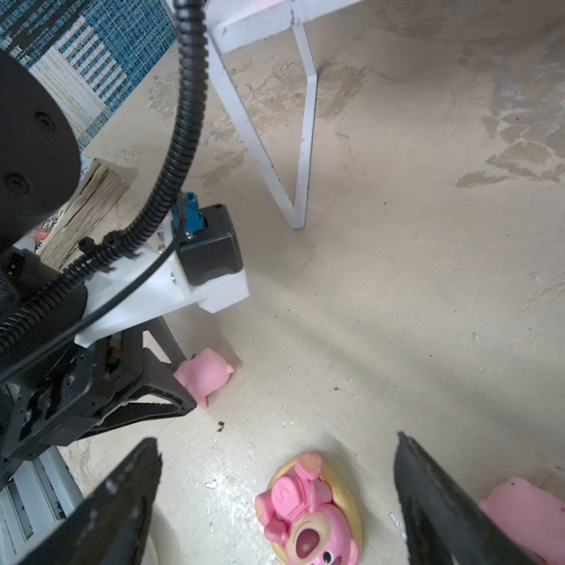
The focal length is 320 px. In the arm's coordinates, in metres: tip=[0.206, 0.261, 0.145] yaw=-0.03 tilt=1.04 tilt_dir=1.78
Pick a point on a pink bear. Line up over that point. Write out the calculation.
Pink bear: at (302, 518)
Going straight down, the gripper lands at: (352, 469)
Gap right in the picture ≈ -0.024 m
Gap up in the picture ≈ -0.022 m
Picture right, in the arm's axes = (cos(yaw), sin(yaw)) = (cos(-0.03), sin(-0.03)) = (1.000, -0.030)
Picture up, in the arm's axes = (-sin(yaw), cos(yaw)) = (0.030, 1.000)
Move = gap right × picture right + gap up × picture up = -0.024 × (1.000, -0.030) + (-0.022) × (0.030, 1.000) = (-0.025, -0.021) m
New position = tip + move = (0.206, 0.261) + (-0.025, -0.021) = (0.181, 0.240) m
Distance to move = √((-0.025)² + (-0.021)²) = 0.033 m
Already lined up (within 0.02 m)? 0.033 ≥ 0.02, so no
